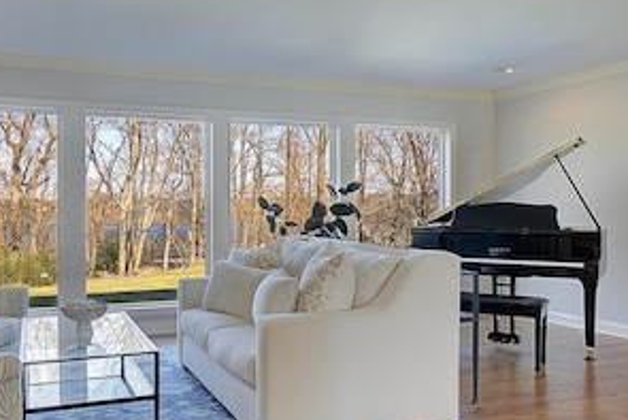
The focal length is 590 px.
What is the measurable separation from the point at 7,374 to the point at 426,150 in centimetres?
551

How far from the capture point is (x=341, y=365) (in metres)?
2.90

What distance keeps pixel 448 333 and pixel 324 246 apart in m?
0.93

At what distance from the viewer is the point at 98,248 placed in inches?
206

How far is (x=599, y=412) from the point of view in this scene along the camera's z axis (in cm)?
367

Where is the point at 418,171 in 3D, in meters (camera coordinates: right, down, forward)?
(1.12, -0.42, 6.89)

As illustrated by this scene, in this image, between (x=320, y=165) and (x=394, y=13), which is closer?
(x=394, y=13)

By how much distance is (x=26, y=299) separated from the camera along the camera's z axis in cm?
412

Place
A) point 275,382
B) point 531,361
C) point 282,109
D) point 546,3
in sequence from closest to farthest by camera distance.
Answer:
point 275,382, point 546,3, point 531,361, point 282,109

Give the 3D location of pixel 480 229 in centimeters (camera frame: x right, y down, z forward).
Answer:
(134, 17, 517)

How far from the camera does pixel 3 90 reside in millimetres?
4761

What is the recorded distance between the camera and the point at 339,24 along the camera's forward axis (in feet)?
14.0

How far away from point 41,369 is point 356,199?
396 centimetres

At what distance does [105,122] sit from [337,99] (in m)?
2.36

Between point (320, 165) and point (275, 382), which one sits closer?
point (275, 382)

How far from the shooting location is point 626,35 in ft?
16.0

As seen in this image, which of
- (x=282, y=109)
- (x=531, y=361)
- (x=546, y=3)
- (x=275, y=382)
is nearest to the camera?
(x=275, y=382)

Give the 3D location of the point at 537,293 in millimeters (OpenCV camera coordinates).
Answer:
(2288, 878, 6561)

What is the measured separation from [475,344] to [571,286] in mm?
2771

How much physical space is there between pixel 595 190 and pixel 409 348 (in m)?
3.71

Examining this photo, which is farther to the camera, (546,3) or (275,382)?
(546,3)

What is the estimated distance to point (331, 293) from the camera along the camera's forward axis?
3009 mm

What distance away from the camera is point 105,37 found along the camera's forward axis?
14.2 ft
